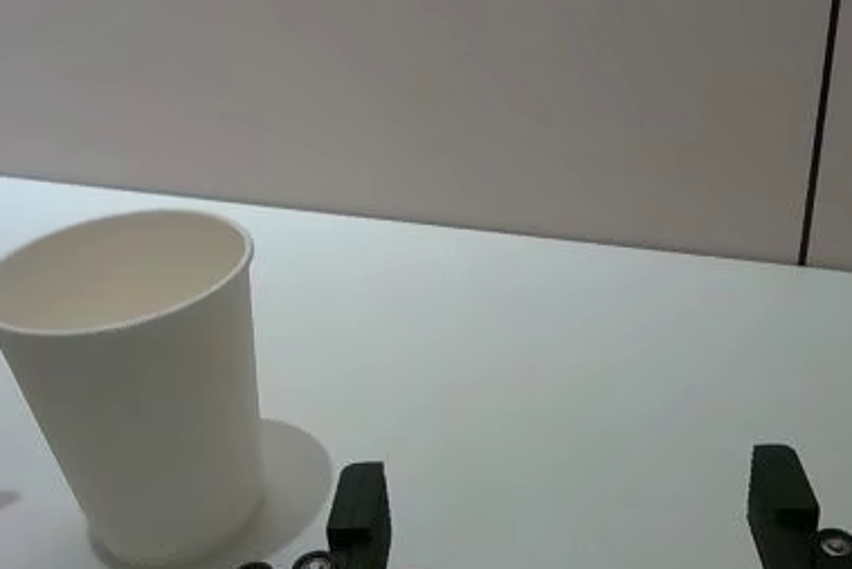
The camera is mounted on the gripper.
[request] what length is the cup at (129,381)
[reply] 5.2in
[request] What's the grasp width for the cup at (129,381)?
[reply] 2.9in
